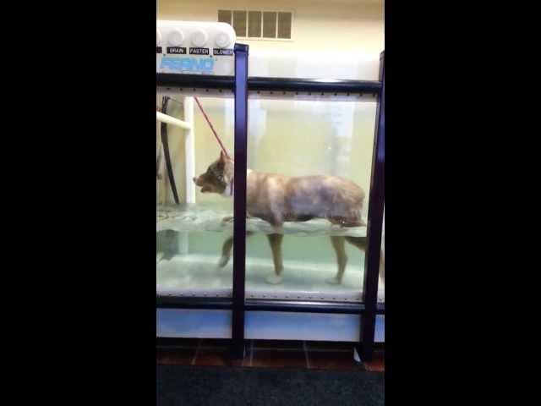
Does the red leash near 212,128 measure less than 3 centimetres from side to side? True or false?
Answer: True
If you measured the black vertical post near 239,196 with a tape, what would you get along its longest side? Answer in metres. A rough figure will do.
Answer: About 1.18 metres
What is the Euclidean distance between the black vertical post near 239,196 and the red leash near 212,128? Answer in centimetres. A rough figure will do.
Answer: About 43 centimetres
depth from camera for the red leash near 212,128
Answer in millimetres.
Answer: About 1555 millimetres
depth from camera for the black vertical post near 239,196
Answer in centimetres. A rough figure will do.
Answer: About 130 centimetres
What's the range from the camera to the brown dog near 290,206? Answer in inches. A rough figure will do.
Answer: About 56 inches
